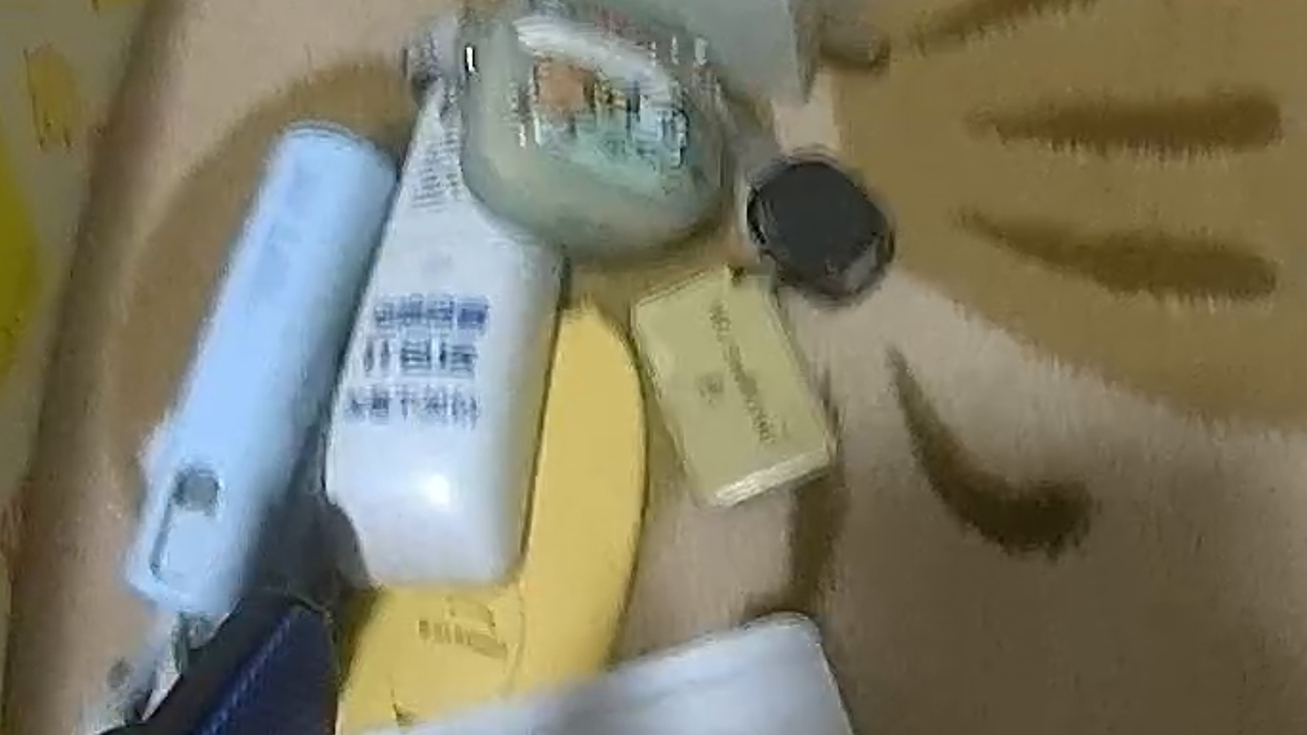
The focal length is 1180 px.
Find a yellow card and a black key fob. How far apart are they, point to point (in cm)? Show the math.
Yellow card: at (736, 391), depth ≈ 23.7 cm
Black key fob: at (822, 229), depth ≈ 24.6 cm
Offset across the image ≈ 3.7 cm
Depth offset = 24.6 − 23.7 = 0.9 cm
Distance = √(offset across the image² + depth offset²) = √(3.7² + 0.9²) = 3.8 cm
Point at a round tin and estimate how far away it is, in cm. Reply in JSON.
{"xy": [583, 134], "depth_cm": 22.7}
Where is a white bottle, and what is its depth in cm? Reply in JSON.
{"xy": [441, 391], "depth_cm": 21.5}
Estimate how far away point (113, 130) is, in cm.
27.3
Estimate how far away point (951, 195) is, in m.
0.26
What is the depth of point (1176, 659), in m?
0.21
